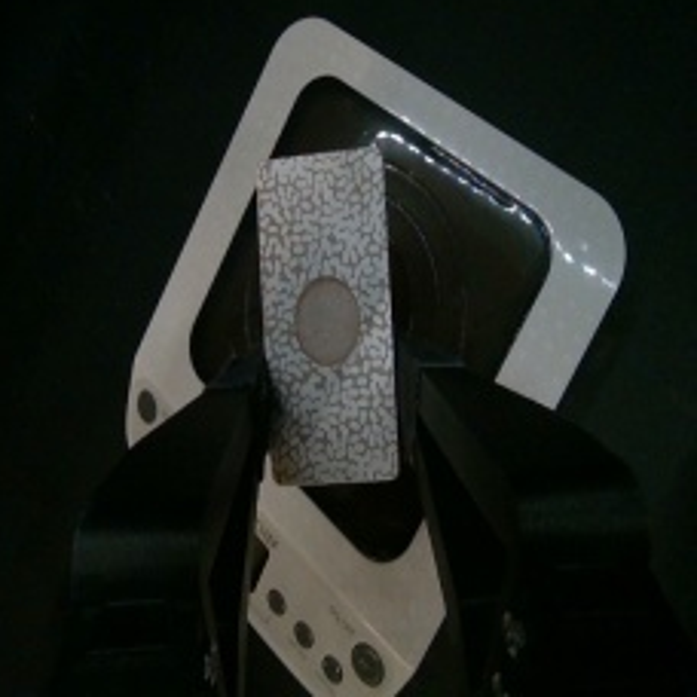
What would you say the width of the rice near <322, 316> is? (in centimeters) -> 3.5 centimeters
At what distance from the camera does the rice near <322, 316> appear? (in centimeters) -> 12.9 centimeters
